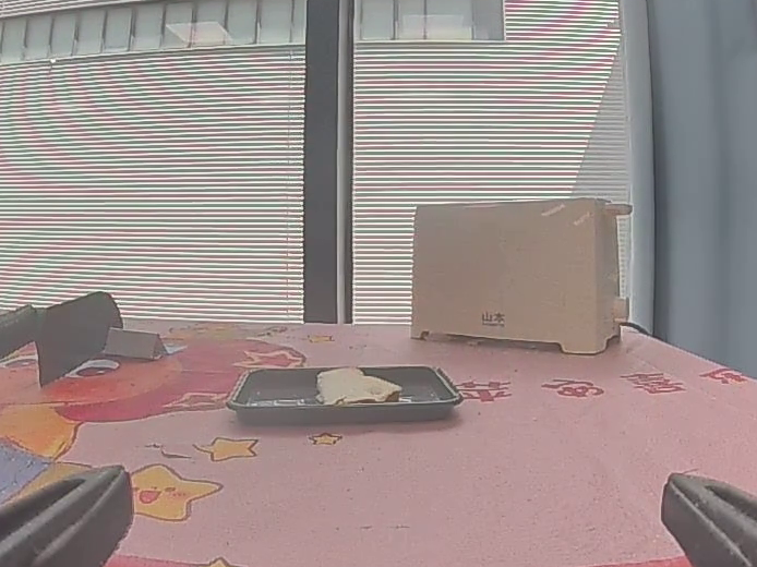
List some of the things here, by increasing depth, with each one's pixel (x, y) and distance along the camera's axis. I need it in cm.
1. black rectangular tray: [273, 396], 38.8 cm
2. beige toaster: [539, 272], 58.2 cm

